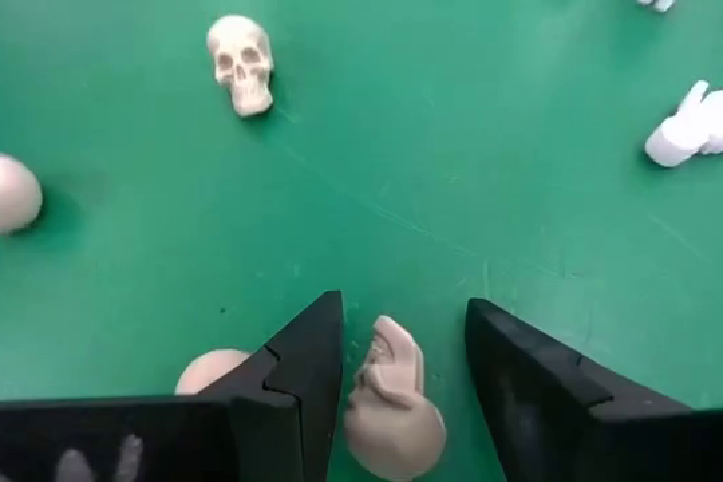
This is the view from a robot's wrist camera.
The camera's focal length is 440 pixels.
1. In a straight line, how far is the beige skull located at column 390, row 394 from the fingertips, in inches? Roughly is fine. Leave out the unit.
1
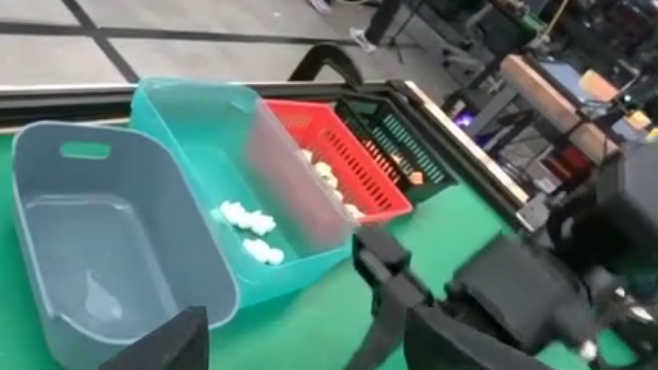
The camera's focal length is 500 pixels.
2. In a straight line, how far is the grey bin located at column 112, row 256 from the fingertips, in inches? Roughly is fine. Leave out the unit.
10
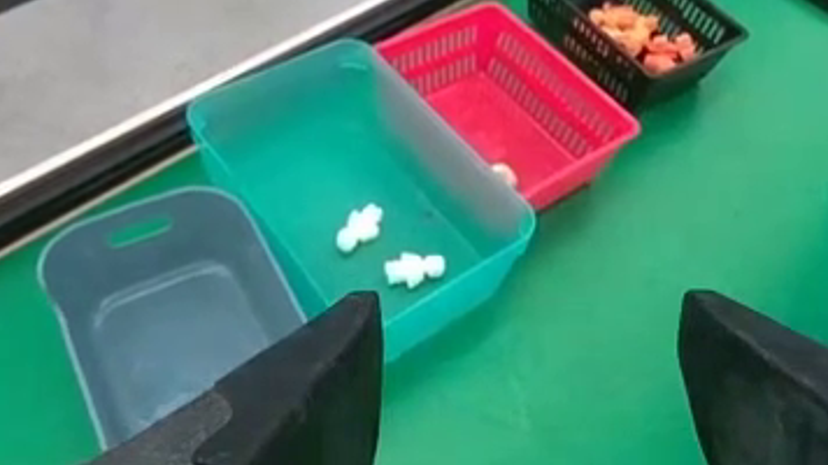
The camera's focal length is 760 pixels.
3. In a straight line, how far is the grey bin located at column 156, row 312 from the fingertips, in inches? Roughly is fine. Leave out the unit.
14
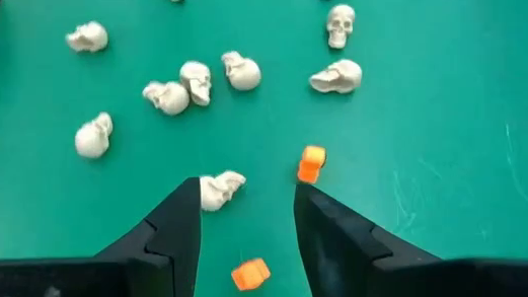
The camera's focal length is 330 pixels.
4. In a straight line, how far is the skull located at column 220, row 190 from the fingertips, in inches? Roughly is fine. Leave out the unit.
4
